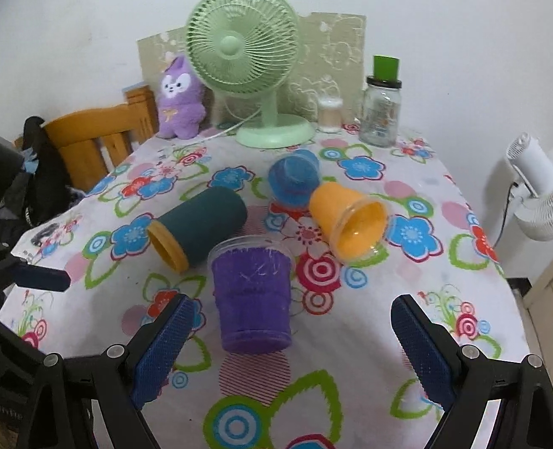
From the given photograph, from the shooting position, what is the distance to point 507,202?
1.550 feet

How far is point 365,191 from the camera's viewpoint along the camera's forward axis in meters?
0.366

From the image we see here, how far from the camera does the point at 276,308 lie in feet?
0.594

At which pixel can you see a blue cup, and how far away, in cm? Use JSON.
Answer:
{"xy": [294, 177], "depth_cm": 33.2}

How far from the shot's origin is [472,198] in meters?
0.652

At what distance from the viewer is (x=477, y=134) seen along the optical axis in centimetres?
52.5

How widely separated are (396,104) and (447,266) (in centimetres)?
33.5

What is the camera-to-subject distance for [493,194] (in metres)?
0.620

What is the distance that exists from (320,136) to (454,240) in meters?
0.361

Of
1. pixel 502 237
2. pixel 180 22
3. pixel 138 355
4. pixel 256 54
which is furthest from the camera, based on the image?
pixel 502 237

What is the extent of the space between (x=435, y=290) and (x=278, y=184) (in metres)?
0.232

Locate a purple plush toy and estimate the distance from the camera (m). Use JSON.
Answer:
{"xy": [179, 100], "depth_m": 0.534}

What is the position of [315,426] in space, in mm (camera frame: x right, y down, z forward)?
(26, 151, 148)

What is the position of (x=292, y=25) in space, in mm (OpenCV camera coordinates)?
(20, -311, 316)

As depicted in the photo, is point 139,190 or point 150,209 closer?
point 150,209

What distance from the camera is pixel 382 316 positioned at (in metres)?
0.215

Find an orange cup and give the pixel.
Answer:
[346,219]

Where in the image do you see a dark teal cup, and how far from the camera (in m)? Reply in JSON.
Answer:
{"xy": [199, 227], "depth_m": 0.263}

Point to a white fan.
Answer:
(547, 190)

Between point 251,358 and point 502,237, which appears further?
point 502,237

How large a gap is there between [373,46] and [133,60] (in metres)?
0.652

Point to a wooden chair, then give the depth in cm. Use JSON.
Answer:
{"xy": [97, 140], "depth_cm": 73.0}

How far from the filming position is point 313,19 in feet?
1.467
